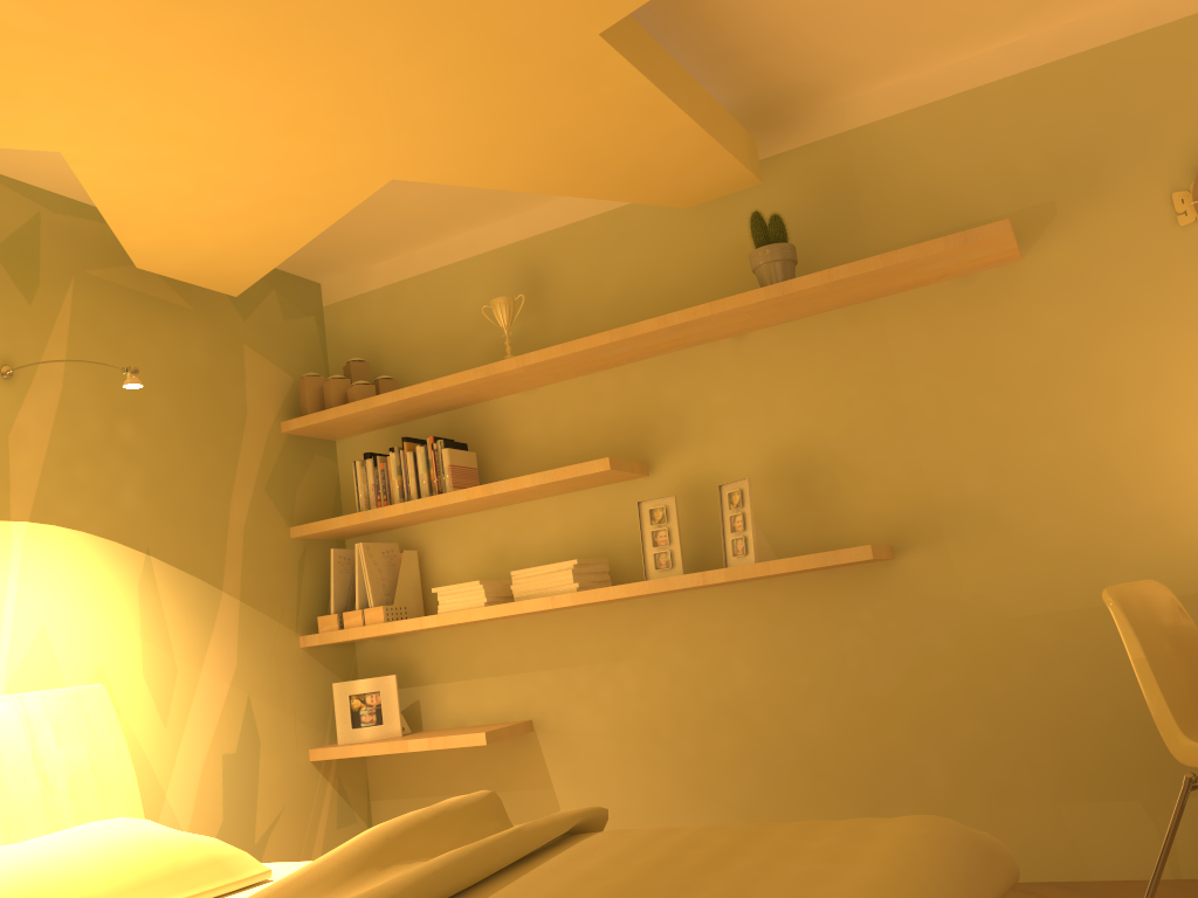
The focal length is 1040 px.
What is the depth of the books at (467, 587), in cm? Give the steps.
Edges: (432, 587), (510, 587)
True size ≈ 27.3 cm
Size in the image = 510 - 432 = 78 px
Depth = focal length × true size / size in the image = 1040 × 27.3 / 78 = 364.0 cm
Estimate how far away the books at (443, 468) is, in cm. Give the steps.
Edges: (451, 439), (448, 490)
True size ≈ 18.4 cm
Size in the image = √((451 - 448)² + (490 - 439)²) = 51 px
Depth = focal length × true size / size in the image = 1040 × 18.4 / 51 = 375.2 cm
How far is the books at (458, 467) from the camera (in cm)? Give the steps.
Edges: (451, 448), (451, 491)
True size ≈ 15.2 cm
Size in the image = 491 - 448 = 43 px
Depth = focal length × true size / size in the image = 1040 × 15.2 / 43 = 367.6 cm
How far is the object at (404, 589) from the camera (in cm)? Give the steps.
Edges: (404, 551), (404, 618)
True size ≈ 24.7 cm
Size in the image = 618 - 551 = 67 px
Depth = focal length × true size / size in the image = 1040 × 24.7 / 67 = 383.4 cm
